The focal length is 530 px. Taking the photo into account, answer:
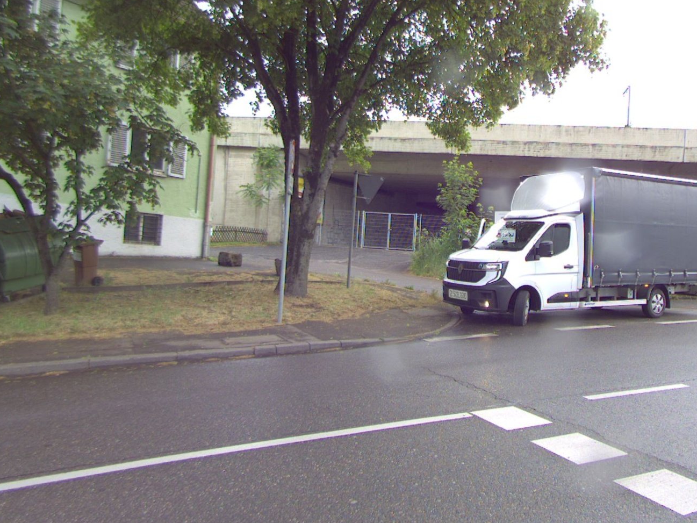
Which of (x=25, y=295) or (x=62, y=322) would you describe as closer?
(x=62, y=322)

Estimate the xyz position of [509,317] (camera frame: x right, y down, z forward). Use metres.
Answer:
(3.31, 1.11, 10.60)

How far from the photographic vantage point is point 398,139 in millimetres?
30452

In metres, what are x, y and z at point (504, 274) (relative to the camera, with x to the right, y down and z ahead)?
(3.09, 0.25, 10.21)

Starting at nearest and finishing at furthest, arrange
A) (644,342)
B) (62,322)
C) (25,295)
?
(644,342), (62,322), (25,295)

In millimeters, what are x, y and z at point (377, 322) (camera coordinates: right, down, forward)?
(553, 1077, 9838)

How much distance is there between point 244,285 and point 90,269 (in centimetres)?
308

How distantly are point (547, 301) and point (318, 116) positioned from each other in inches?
237

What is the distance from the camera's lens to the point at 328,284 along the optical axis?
12.6 m

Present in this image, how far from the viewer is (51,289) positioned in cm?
942

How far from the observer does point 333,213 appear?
123 feet

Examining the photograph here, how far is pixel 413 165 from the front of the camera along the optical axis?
32.9m

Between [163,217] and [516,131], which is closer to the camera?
[163,217]

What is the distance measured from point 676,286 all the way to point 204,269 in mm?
12485

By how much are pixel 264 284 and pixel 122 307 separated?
303 cm

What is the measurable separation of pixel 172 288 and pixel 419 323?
515 cm

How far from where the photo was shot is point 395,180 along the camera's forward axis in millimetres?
39093

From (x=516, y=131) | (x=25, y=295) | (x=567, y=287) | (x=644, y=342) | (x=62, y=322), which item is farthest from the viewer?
(x=516, y=131)

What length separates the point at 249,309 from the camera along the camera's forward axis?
10.1m

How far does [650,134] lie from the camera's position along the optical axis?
27125mm

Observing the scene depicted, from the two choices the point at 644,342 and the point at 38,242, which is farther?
the point at 38,242

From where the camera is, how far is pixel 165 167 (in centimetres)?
1772

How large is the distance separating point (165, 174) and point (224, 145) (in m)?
16.2
